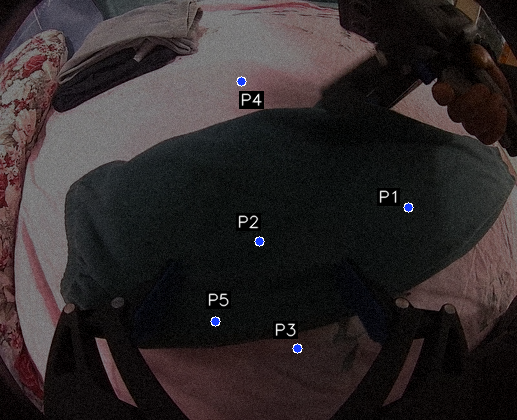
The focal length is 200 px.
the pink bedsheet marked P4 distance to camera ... 0.183 meters
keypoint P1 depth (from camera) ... 0.119 meters
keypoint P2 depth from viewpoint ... 0.108 meters
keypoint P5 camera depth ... 0.088 meters
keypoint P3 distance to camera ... 0.092 meters
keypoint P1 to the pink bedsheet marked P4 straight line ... 0.198 meters
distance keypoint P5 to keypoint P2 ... 0.050 meters
